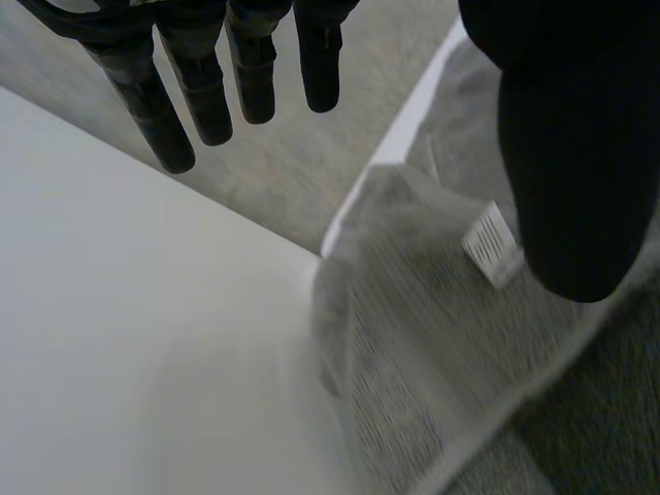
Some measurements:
Q1. Which is the far one, the spot at 380,140 or the spot at 1,187?
a) the spot at 1,187 b) the spot at 380,140
A1. b

Q2. Distance from the spot at 230,246 to the spot at 423,160?
a) 0.165 m b) 0.237 m
A2. b

Q3. does the spot at 92,84 sit further than 0.2 m away from the lens
a) No b) Yes
A3. b

